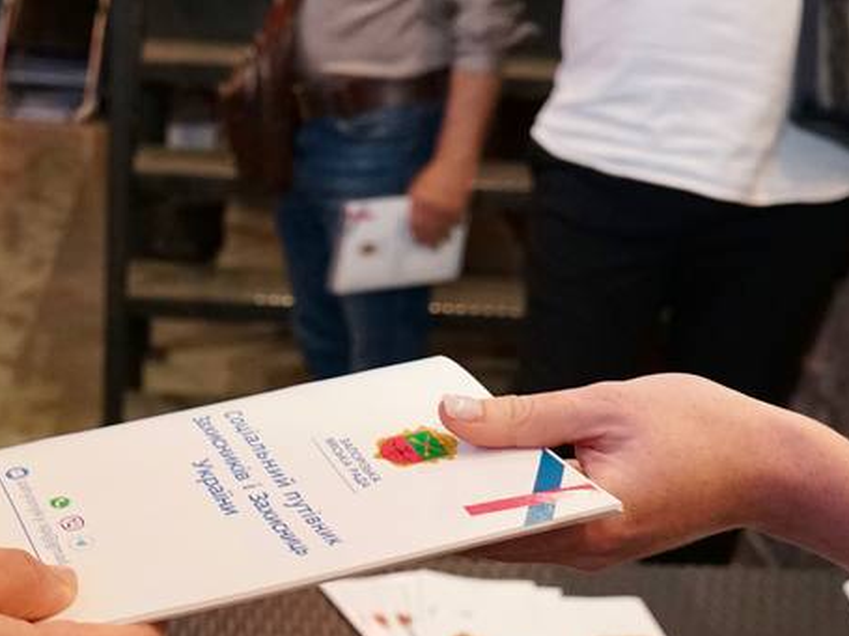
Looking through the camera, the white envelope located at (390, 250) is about two hundred sixty-four centimetres away.
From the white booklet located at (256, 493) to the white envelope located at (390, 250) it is one hundred sixty-two centimetres.
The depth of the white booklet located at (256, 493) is one hundred six centimetres.
